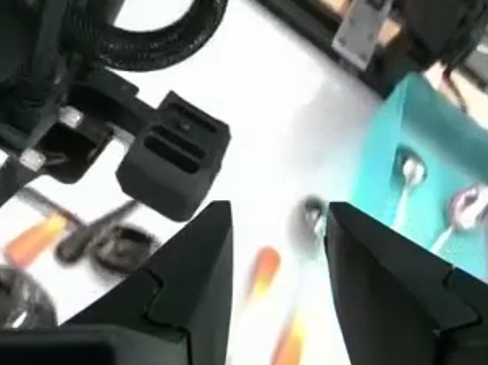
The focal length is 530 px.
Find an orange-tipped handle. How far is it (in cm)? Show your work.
Location: (26, 247)
Edges: (10, 262), (61, 214)
Span in the image = sqrt((61 - 10)^2 + (262 - 214)^2) = 70 px
Real span ≈ 4.3 cm
Depth = focal length * real span / span in the image = 530 * 4.3 / 70 = 32.6 cm
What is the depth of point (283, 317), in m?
0.39
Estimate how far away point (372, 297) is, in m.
0.08
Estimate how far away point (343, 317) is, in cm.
9.3
